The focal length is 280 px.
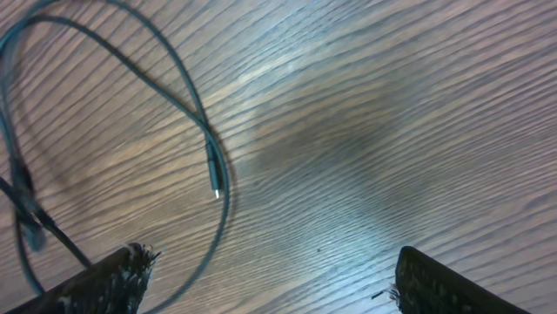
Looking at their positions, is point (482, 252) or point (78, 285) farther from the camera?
point (482, 252)

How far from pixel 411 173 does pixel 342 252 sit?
8.1 cm

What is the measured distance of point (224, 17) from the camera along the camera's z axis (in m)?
0.189

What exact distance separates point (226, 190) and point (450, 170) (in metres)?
0.163

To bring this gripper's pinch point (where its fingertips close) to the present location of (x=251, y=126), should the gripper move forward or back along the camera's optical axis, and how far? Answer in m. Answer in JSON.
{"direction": "forward", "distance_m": 0.111}

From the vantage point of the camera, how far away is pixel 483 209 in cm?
19.8

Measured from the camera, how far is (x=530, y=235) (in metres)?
0.198

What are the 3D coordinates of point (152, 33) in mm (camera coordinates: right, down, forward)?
(-87, -86, 198)

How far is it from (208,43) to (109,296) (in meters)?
0.167

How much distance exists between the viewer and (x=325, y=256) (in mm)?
225

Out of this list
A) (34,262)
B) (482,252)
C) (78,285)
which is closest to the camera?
(78,285)

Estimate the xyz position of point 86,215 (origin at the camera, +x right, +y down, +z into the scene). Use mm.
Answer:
(-167, 52, 247)

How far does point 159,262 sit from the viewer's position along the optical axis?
249mm

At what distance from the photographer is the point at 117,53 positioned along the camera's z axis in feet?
0.673

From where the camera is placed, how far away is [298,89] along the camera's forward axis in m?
0.194

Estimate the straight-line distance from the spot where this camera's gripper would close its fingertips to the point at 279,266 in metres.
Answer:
0.150

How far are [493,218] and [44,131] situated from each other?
0.353m

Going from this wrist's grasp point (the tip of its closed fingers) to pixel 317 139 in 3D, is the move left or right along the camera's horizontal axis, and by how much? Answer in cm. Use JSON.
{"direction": "right", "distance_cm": 3.0}

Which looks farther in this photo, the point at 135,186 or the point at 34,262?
the point at 34,262

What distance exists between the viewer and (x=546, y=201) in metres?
0.191

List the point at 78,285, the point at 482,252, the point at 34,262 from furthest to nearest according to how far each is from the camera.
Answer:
the point at 34,262
the point at 482,252
the point at 78,285

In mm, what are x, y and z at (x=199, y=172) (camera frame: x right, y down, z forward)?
(-60, 13, 221)

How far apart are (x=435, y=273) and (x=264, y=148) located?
148 mm

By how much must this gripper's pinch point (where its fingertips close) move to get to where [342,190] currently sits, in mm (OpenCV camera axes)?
(49, -9, 114)

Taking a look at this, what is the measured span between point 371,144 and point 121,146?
192mm

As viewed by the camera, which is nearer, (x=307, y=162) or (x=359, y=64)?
(x=359, y=64)

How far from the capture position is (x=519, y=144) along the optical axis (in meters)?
0.184
